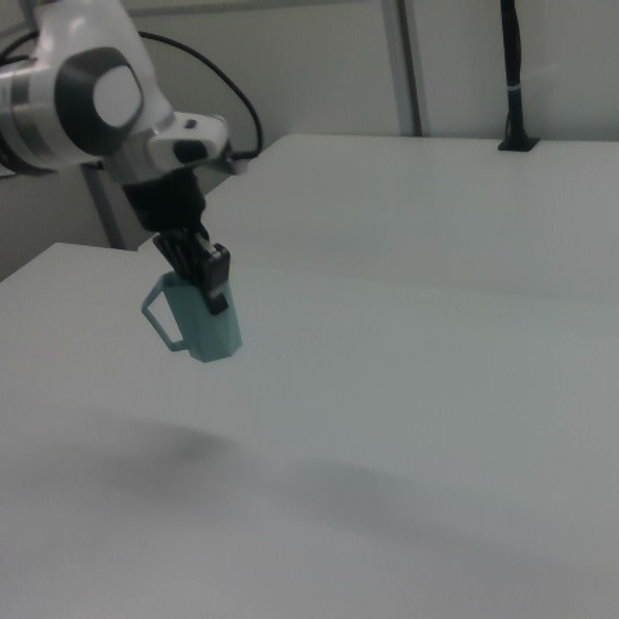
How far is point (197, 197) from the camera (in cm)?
90.5
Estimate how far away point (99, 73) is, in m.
0.745
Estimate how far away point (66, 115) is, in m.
0.726
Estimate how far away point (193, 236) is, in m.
0.905
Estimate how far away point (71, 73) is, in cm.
73.1
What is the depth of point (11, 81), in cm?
74.1
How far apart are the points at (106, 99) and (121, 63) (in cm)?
4.8
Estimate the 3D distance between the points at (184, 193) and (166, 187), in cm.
2.2
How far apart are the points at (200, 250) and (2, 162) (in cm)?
22.3
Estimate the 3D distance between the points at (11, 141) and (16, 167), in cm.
3.4
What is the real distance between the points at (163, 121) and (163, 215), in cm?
9.7
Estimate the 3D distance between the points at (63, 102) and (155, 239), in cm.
27.2
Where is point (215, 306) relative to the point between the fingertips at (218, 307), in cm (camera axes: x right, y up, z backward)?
0.0, 0.1, 1.6
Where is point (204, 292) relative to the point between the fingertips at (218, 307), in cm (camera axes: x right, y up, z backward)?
-1.0, 1.7, 2.8
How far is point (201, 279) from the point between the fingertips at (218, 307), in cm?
5.5
